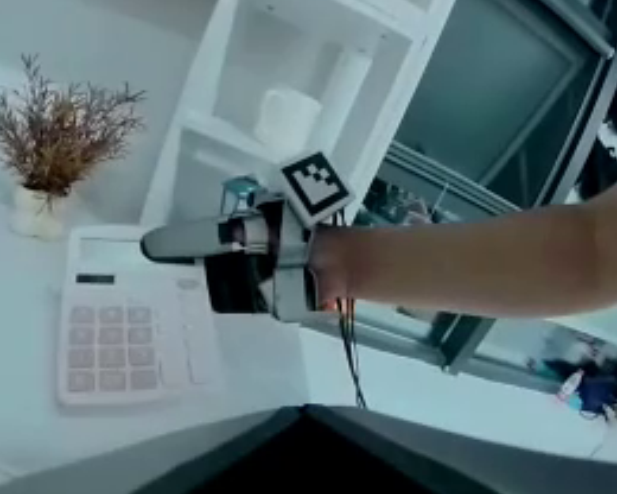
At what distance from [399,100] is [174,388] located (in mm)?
469

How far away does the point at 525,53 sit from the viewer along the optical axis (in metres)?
1.201

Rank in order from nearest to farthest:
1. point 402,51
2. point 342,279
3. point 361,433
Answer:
point 361,433, point 342,279, point 402,51

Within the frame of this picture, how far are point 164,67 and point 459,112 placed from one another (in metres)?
1.099

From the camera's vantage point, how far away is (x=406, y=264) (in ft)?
1.052

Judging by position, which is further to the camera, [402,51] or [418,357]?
[418,357]

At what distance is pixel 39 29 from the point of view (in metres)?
0.593

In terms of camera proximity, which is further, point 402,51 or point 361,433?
point 402,51

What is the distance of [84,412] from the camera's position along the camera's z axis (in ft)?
0.956

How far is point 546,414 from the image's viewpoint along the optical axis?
5.007 feet

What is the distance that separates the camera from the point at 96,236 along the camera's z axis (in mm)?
277

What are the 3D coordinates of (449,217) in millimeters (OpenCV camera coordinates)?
(517, -107, 1272)

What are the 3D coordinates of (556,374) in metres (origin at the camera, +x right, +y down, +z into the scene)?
(1.523, 0.779, 1.919)

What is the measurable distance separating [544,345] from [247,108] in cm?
222.2

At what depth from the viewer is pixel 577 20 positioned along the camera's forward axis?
3.428 ft

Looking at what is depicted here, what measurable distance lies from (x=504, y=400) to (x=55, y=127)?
1862 mm

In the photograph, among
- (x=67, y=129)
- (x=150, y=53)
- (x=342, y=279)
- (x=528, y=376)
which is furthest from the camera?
(x=528, y=376)

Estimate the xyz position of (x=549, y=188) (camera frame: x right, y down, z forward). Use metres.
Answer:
(0.939, -0.221, 1.256)

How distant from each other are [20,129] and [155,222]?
248 mm

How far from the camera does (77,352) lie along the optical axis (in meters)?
0.220

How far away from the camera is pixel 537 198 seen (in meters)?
1.283

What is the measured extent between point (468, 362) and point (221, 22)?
65.31 inches

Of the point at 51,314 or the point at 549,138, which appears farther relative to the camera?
the point at 549,138
